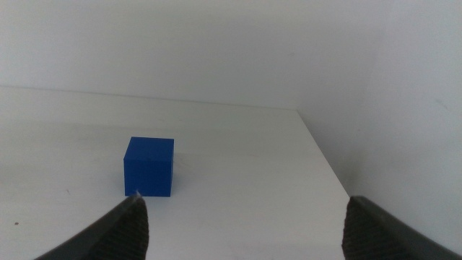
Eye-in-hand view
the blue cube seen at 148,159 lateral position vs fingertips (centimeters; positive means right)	-9.8
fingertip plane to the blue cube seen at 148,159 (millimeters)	228
